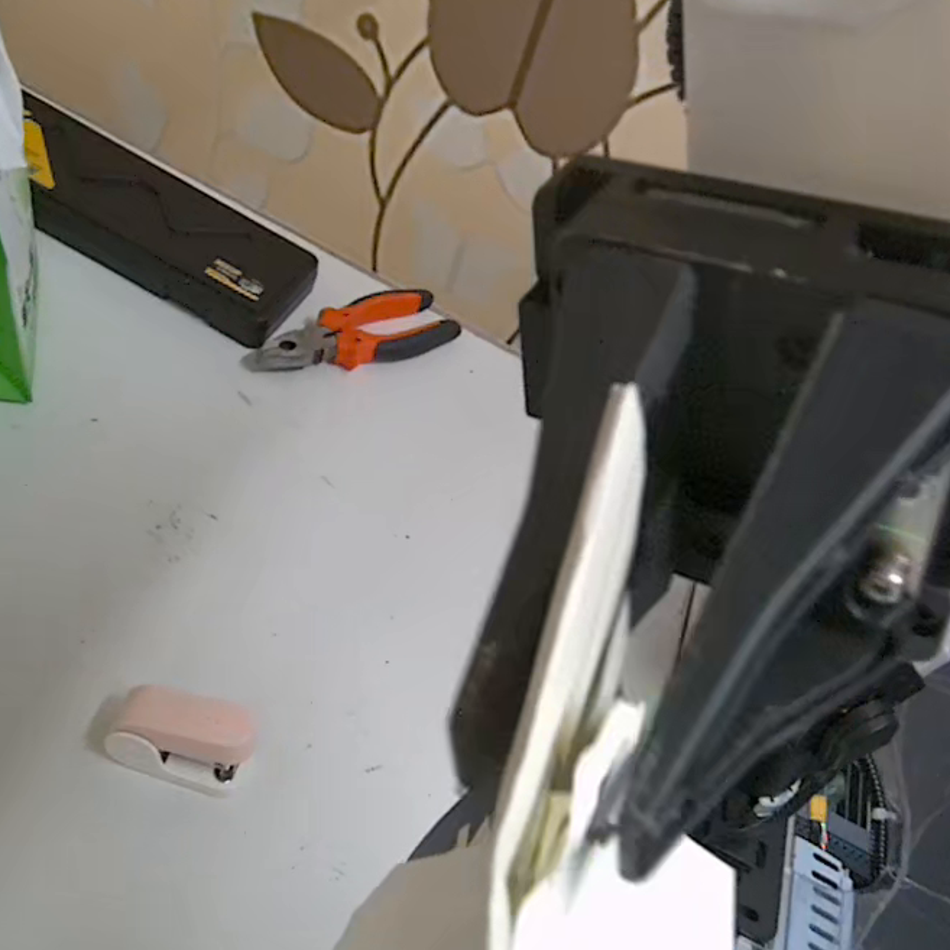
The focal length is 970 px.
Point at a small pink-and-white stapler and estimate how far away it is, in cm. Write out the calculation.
Position in the image: (180, 738)
Edge pixels: (100, 709), (249, 759)
Apparent size = sqrt((249 - 100)**2 + (759 - 709)**2) = 157 px
Physical size ~ 7.4 cm
Distance = focal length * physical size / apparent size = 970 * 7.4 / 157 = 45.7 cm
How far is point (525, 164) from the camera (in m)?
0.72
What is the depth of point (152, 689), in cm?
46.8
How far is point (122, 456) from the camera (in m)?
0.55
